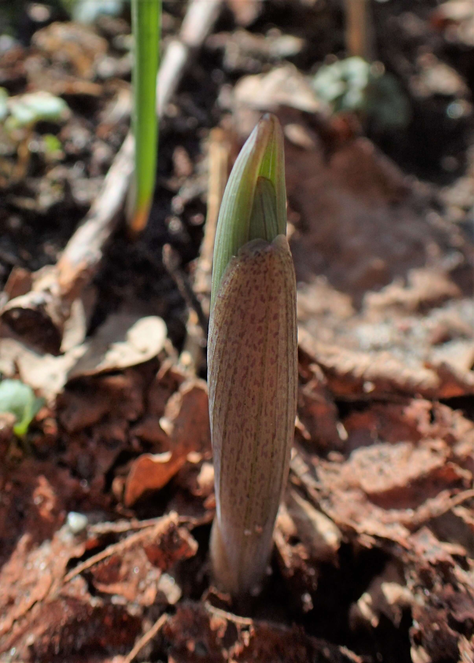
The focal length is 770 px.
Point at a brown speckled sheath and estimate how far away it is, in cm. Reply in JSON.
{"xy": [250, 407], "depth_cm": 8.8}
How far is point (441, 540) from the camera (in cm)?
11.1
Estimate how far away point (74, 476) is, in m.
0.121
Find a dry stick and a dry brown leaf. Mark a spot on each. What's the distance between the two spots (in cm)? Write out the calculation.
Dry stick: at (123, 545), depth ≈ 11.1 cm
Dry brown leaf: at (176, 440), depth ≈ 12.2 cm
Offset in the image plane ≈ 1.5 cm
Depth offset = 12.2 - 11.1 = 1.1 cm
Straight-line distance = √(offset in the image plane² + depth offset²) = √(1.5² + 1.1²) = 1.9 cm
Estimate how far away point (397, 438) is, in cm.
12.7
